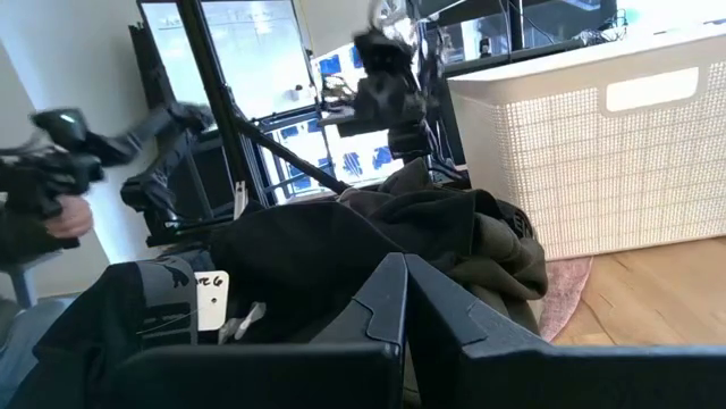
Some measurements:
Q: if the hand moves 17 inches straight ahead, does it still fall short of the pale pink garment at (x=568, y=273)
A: No.
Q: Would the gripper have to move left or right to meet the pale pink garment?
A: right
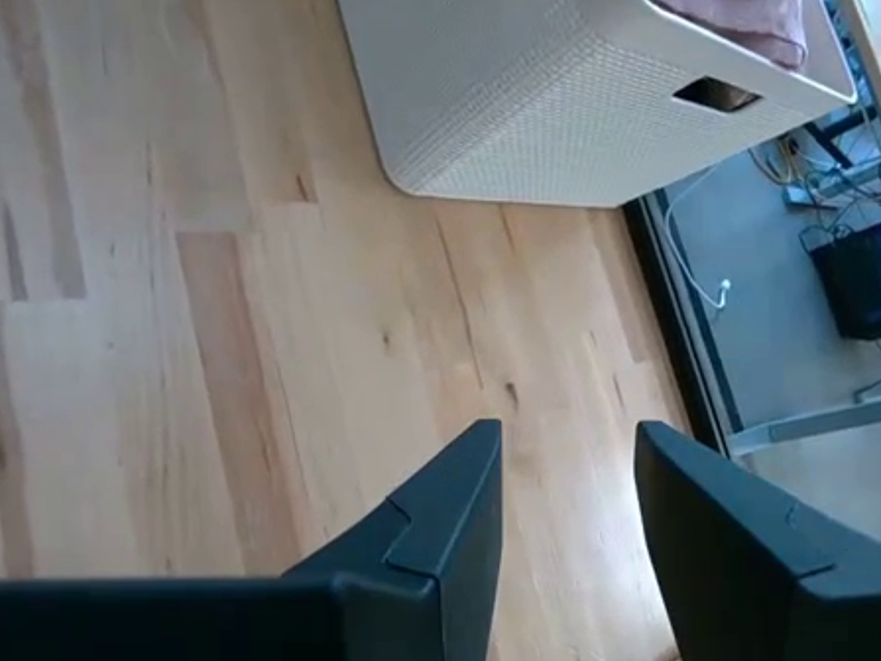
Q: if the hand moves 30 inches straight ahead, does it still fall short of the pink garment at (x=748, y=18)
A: No.
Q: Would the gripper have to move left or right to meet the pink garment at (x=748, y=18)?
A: right
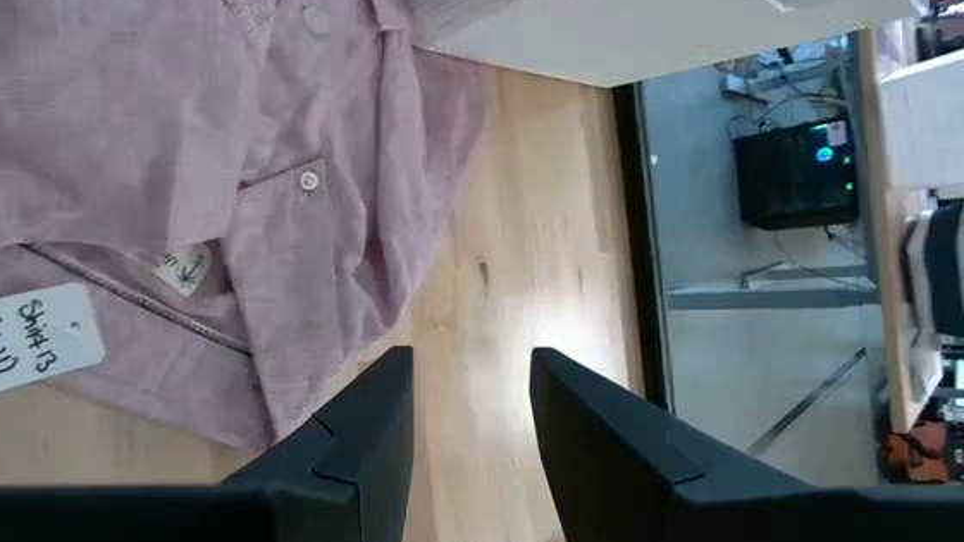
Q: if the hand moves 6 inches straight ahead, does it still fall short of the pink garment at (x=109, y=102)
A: No.
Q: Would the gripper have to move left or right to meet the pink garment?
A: left
